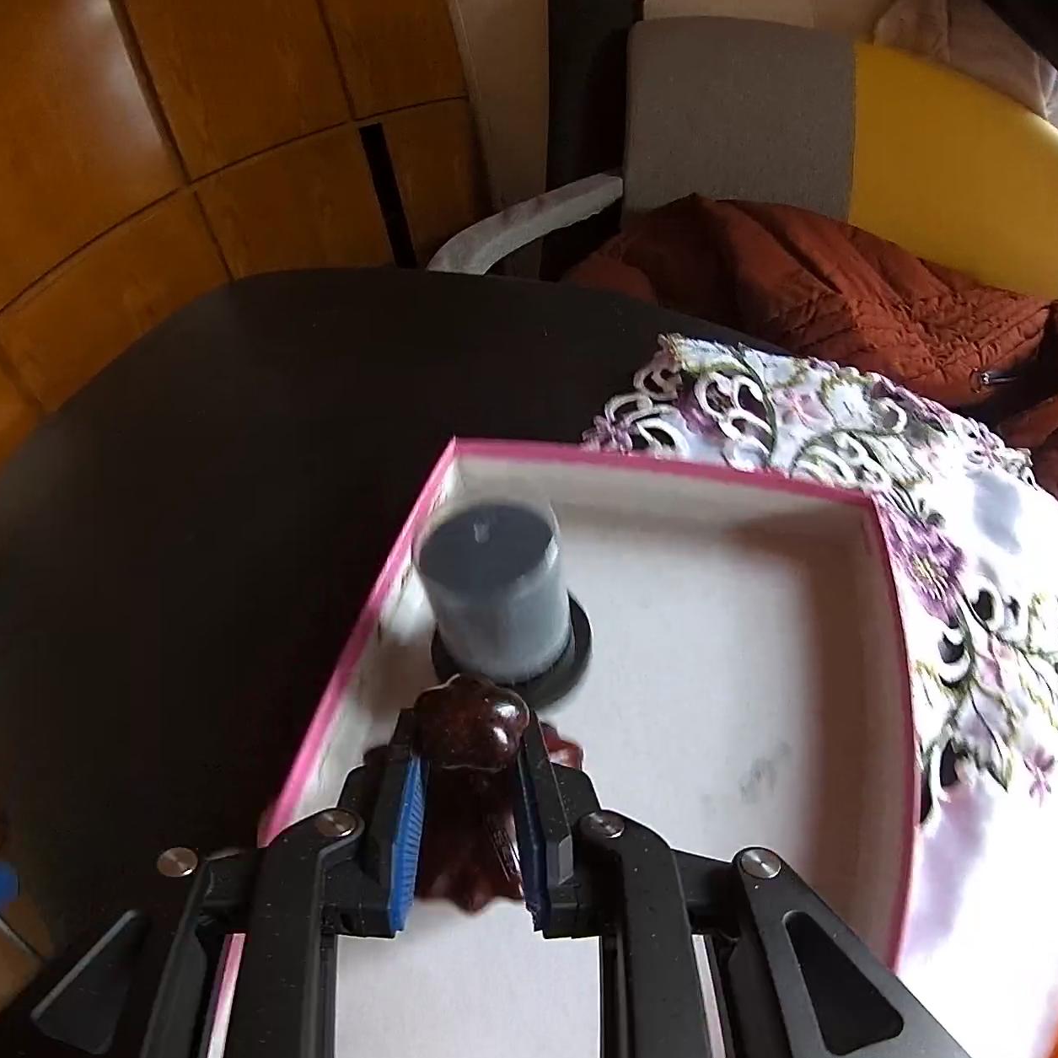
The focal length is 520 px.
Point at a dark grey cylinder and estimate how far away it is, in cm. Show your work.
Location: (498, 589)
Edge pixels: (429, 603), (565, 582)
Apparent size = √((565 − 429)² + (603 − 582)²) = 138 px
True size ≈ 3.8 cm
Distance from the camera = focal length × true size / apparent size = 520 × 3.8 / 138 = 14.3 cm
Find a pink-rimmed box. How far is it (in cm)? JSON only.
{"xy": [890, 674], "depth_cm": 13.2}
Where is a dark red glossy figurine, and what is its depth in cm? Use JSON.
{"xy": [473, 741], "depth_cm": 10.0}
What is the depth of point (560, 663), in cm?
17.0
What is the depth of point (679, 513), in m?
0.20
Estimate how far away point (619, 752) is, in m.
0.16
